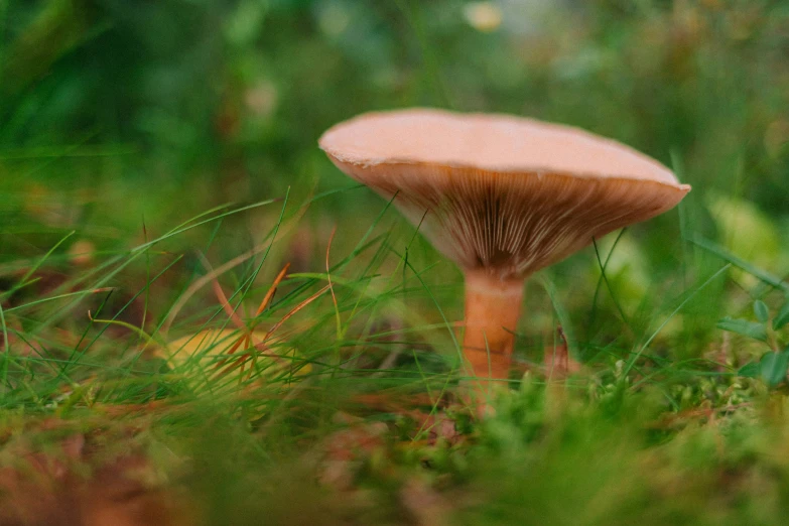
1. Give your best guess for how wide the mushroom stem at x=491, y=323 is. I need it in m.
roughly 0.012 meters
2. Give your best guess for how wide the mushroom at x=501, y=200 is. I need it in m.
roughly 0.075 meters
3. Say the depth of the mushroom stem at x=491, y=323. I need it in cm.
roughly 15.0 centimeters
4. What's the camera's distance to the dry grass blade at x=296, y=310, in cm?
roughly 13.8 centimeters
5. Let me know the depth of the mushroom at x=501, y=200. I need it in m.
roughly 0.127 meters
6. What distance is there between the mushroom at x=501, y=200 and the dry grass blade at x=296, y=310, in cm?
roughly 4.8 centimeters
